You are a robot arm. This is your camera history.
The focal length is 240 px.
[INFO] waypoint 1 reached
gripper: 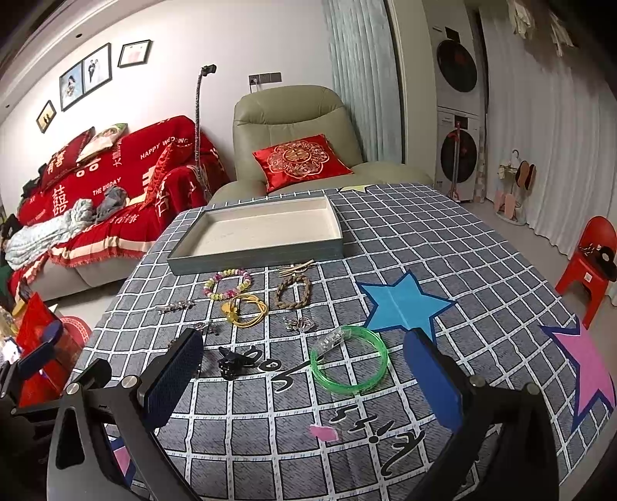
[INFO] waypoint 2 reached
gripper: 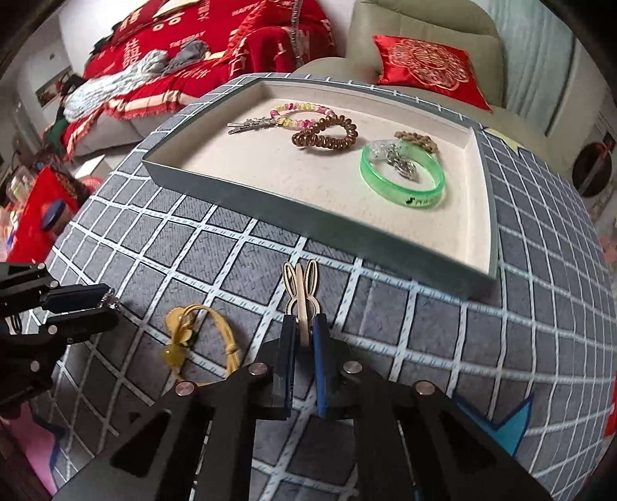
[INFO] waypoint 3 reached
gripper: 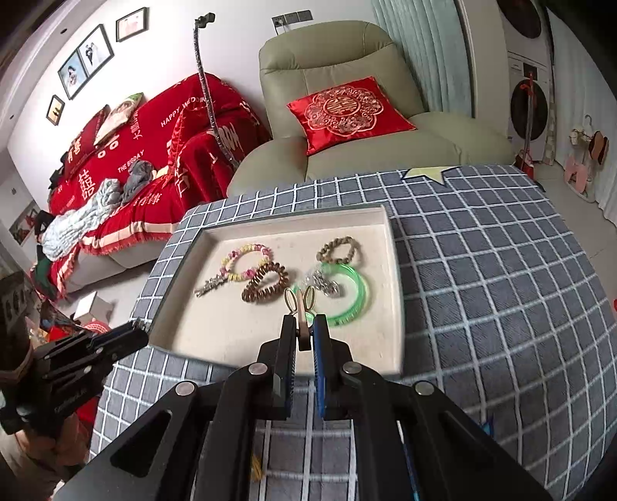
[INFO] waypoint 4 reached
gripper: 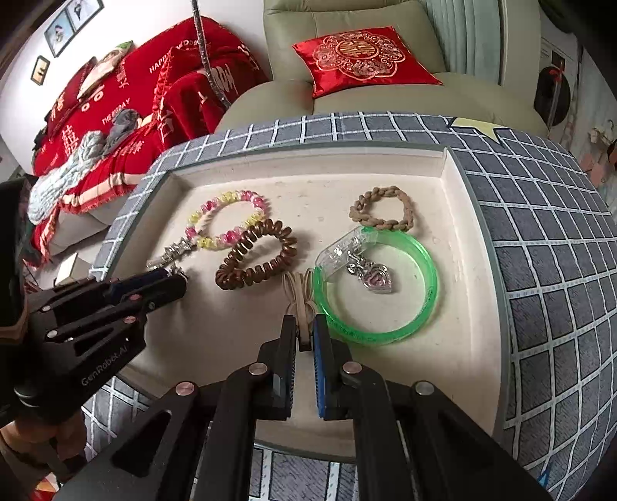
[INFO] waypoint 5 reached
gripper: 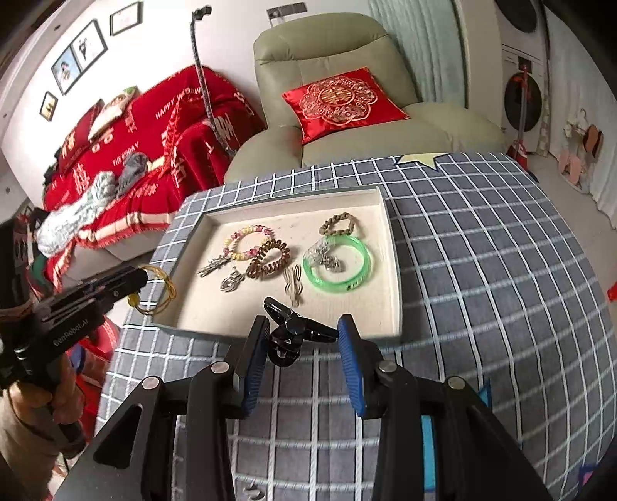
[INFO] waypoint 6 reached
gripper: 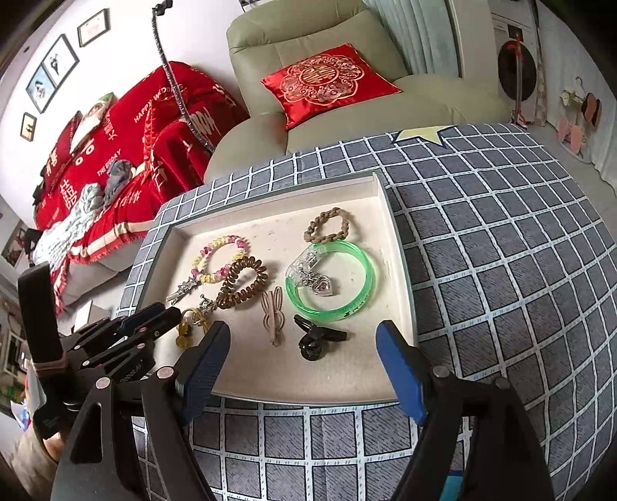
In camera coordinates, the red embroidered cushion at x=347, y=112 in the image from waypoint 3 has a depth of seventy-four centimetres.
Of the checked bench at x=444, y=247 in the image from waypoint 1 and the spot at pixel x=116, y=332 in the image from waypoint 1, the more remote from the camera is the checked bench at x=444, y=247 in the image from waypoint 1.
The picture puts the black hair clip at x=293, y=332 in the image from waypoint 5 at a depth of twelve centimetres.
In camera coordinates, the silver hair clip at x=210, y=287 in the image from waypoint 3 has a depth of thirty centimetres.
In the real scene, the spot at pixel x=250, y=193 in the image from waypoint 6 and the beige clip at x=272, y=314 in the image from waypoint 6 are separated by twenty-one centimetres, point to point.
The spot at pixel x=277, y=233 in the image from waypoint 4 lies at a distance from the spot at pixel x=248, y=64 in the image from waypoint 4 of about one hundred thirty centimetres.
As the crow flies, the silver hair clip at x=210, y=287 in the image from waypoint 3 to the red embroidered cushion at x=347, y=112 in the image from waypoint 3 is seventy-nine centimetres.
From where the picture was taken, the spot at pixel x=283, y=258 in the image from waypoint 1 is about thirty-five centimetres away.
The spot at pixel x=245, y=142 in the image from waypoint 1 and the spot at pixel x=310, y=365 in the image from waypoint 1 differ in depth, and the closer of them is the spot at pixel x=310, y=365 in the image from waypoint 1.
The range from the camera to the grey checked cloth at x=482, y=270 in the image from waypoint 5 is twenty-one centimetres.
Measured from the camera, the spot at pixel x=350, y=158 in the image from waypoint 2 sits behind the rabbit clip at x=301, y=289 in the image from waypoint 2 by five centimetres.
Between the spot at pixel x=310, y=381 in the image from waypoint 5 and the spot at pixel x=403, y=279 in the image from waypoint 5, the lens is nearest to the spot at pixel x=310, y=381 in the image from waypoint 5.
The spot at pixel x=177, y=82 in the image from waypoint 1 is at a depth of one hundred twenty-eight centimetres.
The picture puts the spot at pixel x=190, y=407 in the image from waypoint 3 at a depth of six centimetres.
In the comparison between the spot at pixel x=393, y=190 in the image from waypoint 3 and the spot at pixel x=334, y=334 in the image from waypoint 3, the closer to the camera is the spot at pixel x=334, y=334 in the image from waypoint 3.
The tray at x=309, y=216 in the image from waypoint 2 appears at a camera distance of thirteen centimetres.
